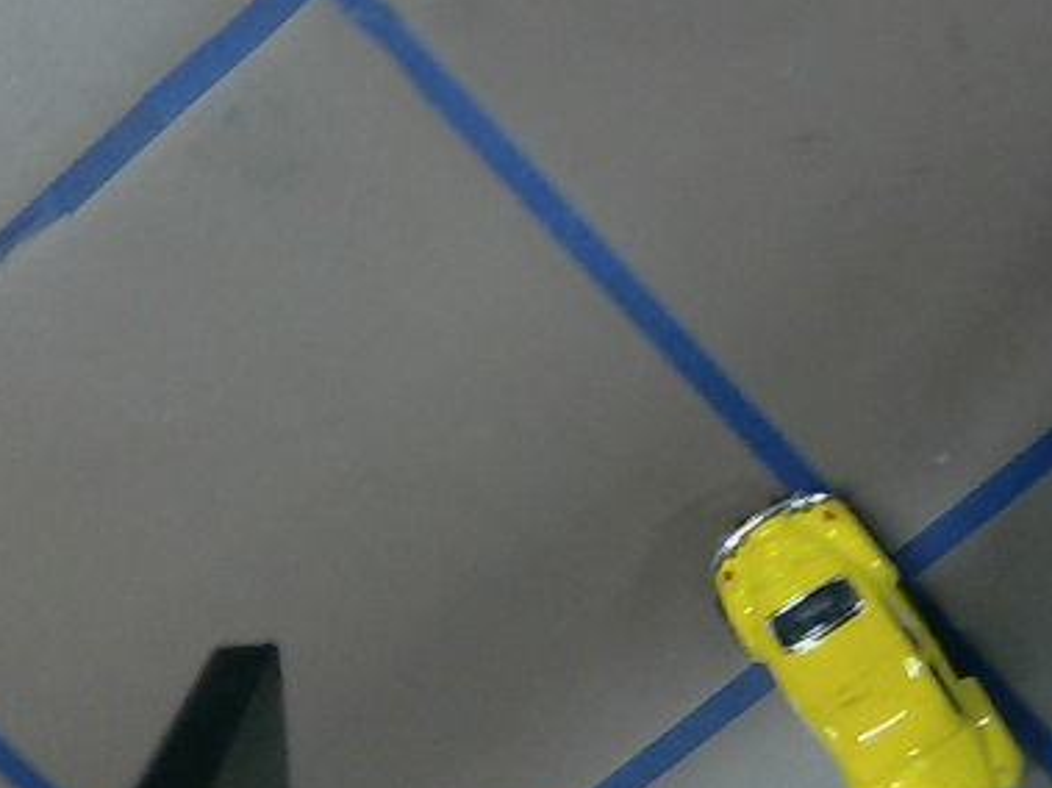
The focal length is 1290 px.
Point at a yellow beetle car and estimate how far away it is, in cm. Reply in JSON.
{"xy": [817, 603], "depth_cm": 35.6}
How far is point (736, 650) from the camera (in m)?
0.391
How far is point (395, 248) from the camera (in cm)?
36.8
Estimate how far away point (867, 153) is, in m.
0.361
